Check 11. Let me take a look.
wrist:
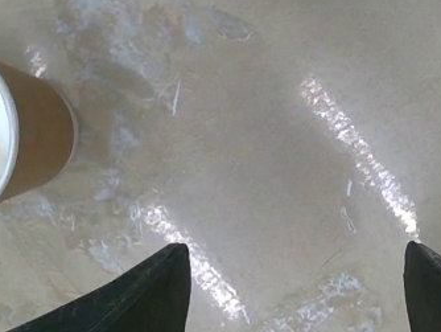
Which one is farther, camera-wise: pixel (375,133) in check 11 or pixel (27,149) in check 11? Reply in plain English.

Pixel (375,133) in check 11 sits farther back.

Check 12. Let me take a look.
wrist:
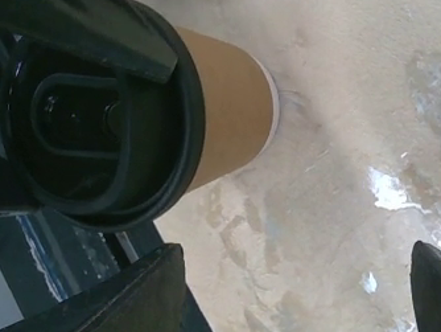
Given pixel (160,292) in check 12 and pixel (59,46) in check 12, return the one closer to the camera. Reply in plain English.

Should be pixel (160,292) in check 12.

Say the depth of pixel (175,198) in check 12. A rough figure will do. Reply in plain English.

I'd estimate 8 inches.

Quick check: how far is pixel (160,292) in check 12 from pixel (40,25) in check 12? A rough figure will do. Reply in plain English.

Around 3 inches, point to point.

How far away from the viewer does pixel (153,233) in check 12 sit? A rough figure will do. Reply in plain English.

That's 13 inches.

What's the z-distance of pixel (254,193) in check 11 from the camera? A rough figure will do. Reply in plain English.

Somewhere near 12 inches.

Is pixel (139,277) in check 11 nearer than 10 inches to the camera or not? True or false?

True.

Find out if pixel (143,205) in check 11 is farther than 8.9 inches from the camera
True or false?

True.

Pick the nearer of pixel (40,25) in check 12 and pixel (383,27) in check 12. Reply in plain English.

Going with pixel (40,25) in check 12.

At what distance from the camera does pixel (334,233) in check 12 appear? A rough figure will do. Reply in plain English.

It's about 10 inches away.

